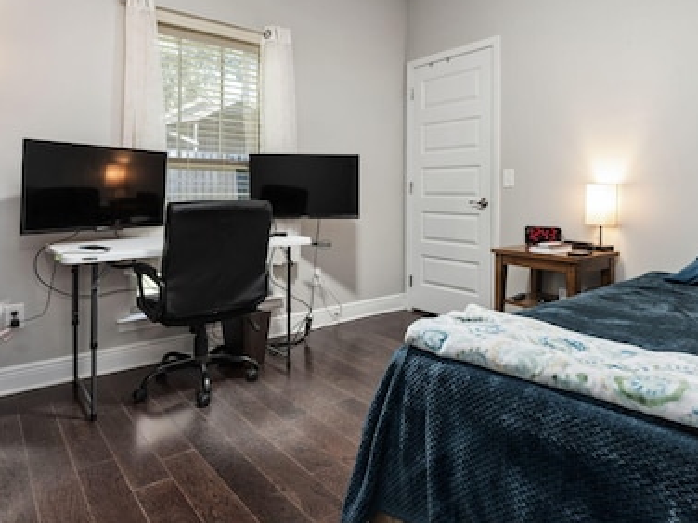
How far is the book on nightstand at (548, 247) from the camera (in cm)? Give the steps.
Edge pixels: (529, 247), (572, 247)
Real span ≈ 28.3 cm
Span in pixels = 572 - 529 = 43 px
Focal length ≈ 490 px
Depth = focal length * real span / span in pixels = 490 * 28.3 / 43 = 322.5 cm
